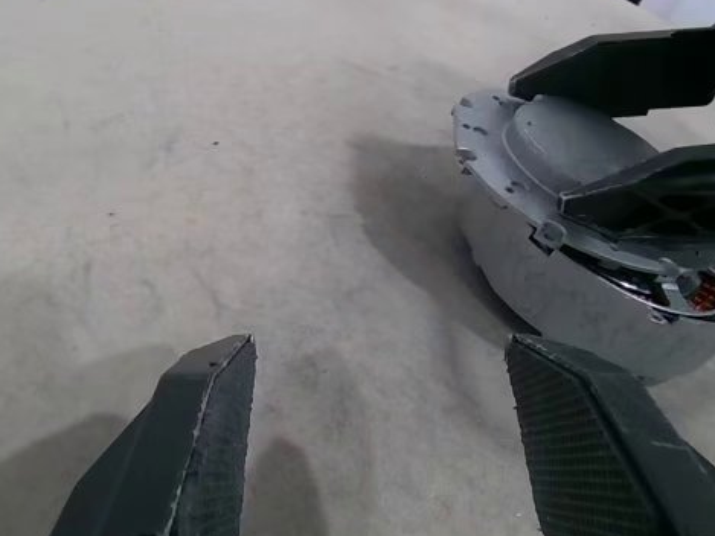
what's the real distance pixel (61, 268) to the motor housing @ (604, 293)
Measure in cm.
11.8 centimeters
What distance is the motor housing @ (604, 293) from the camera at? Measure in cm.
13.7 centimeters
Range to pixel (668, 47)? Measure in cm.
20.3 centimeters
